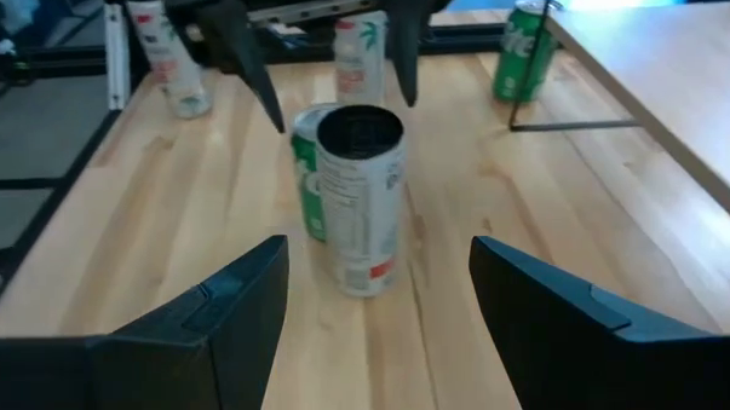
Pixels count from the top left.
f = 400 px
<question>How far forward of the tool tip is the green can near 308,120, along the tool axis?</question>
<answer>21.3 centimetres.</answer>
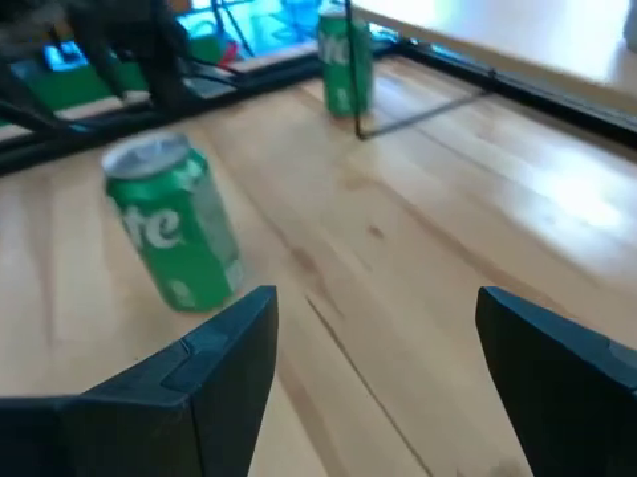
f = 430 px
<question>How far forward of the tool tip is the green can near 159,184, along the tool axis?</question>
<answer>15.0 centimetres.</answer>
